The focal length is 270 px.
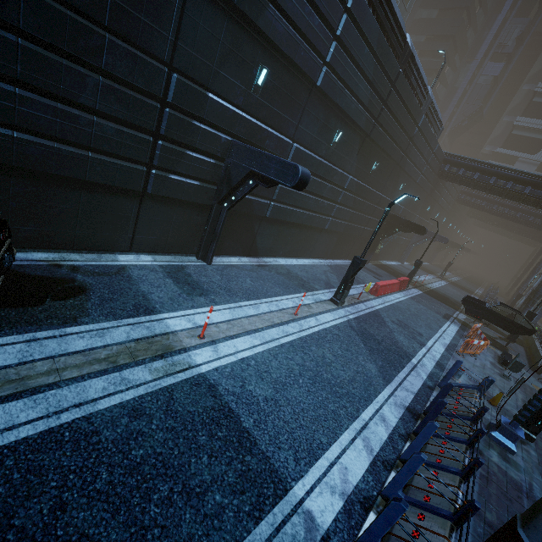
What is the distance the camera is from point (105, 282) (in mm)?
7711

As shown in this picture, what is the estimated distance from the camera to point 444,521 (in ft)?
14.1

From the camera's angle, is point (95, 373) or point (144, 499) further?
point (95, 373)

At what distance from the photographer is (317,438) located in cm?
568

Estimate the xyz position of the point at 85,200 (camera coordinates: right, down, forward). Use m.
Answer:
(-5.52, -2.10, 8.05)

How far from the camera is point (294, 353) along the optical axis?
26.5 feet

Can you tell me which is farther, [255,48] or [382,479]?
[255,48]

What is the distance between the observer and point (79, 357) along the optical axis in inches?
206

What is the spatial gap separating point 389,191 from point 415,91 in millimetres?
7027

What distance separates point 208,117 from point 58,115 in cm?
420

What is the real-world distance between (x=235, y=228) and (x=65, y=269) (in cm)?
691

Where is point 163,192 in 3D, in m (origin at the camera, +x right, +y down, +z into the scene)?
(-3.69, -2.70, 9.34)

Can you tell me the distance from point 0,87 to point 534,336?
30.2m

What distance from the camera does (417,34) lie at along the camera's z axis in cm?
4900

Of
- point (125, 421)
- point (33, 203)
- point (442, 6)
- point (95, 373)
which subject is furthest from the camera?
point (442, 6)

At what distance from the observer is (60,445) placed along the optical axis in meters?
3.90

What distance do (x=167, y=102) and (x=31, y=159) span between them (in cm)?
391

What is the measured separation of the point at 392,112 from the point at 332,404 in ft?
56.8

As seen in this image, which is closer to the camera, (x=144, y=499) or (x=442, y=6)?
(x=144, y=499)

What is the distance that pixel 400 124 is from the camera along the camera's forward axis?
18.0 metres

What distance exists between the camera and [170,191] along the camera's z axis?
9.48 metres

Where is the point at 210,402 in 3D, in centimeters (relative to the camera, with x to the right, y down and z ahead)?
(-122, 266, 547)

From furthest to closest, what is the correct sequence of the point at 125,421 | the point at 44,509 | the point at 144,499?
1. the point at 125,421
2. the point at 144,499
3. the point at 44,509
